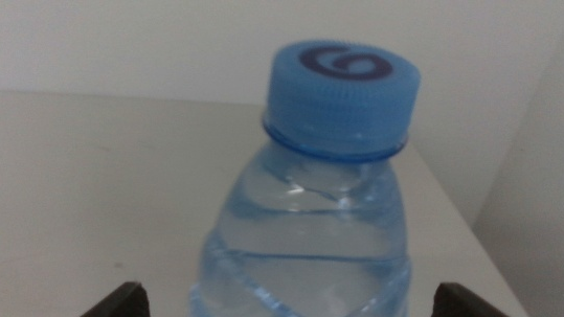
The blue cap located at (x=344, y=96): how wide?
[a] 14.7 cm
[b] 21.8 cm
a
